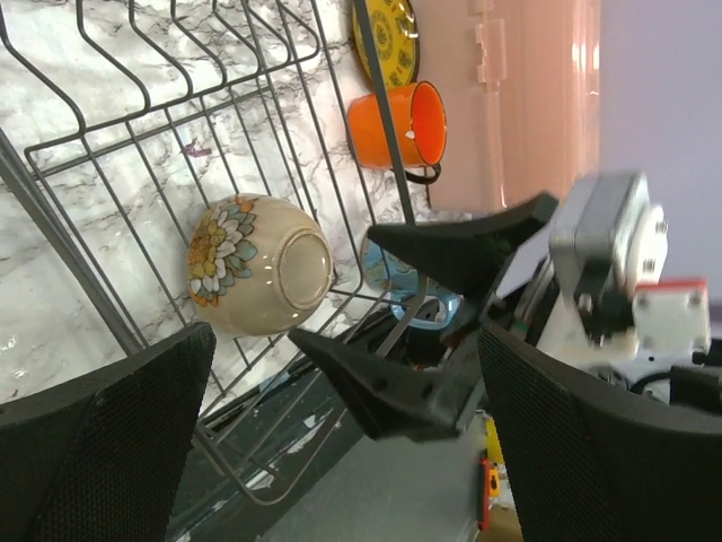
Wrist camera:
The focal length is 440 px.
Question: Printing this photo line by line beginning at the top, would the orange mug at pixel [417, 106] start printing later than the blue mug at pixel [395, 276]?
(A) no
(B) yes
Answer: A

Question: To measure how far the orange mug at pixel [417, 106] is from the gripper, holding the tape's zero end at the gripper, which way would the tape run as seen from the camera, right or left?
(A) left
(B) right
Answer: B

